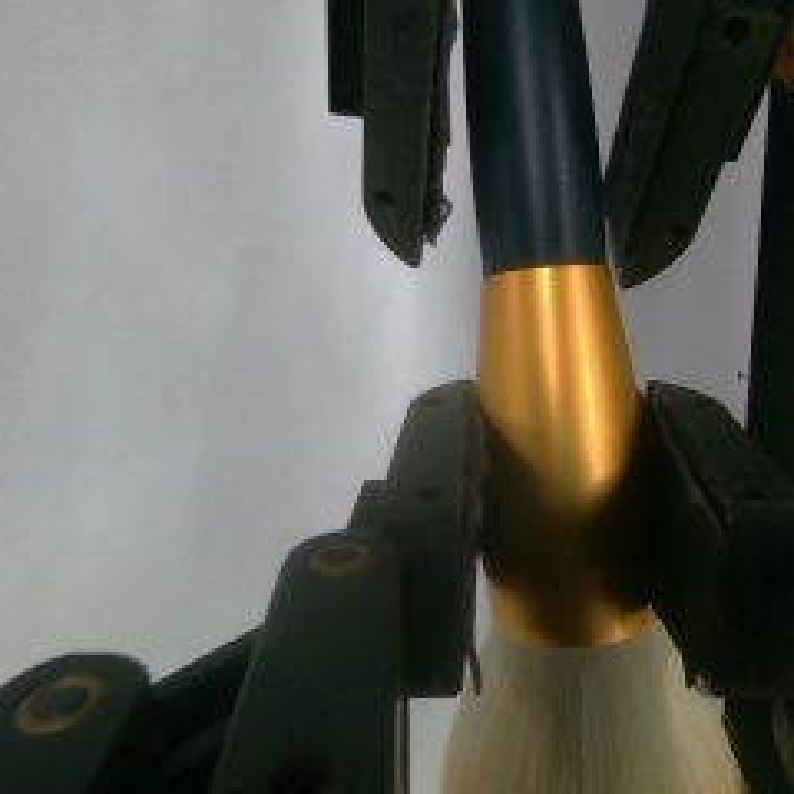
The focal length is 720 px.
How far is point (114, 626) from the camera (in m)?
0.151
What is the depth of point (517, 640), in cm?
8.0
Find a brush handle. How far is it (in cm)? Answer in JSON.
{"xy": [534, 143], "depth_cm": 8.0}
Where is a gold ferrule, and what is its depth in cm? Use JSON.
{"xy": [557, 392], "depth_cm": 7.9}
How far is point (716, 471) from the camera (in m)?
0.072
